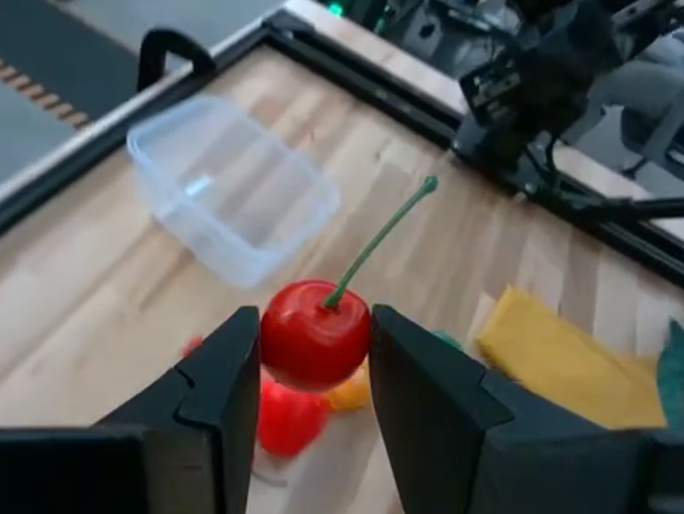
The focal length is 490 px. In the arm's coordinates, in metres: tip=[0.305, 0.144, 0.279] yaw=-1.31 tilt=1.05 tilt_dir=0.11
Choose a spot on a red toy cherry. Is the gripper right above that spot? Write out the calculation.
Red toy cherry: at (315, 333)
Where the gripper would land: (322, 331)
Error right in the image ≈ -0.005 m
Error up in the image ≈ -0.007 m
Image right, in the arm's axes = (cos(yaw), sin(yaw)) = (cos(-1.31), sin(-1.31)) = (0.258, -0.966)
Image up, in the arm's axes = (-sin(yaw), cos(yaw)) = (0.966, 0.258)
Move = error right × image right + error up × image up = -0.005 × (0.258, -0.966) + (-0.007) × (0.966, 0.258) = (-0.008, 0.003) m
Goal = tip + move = (0.305, 0.144) + (-0.008, 0.003) = (0.297, 0.147) m
Length of the move = √((-0.008)² + 0.003²) = 0.009 m
Lined up (within 0.02 m)? 0.009 < 0.02, so yes
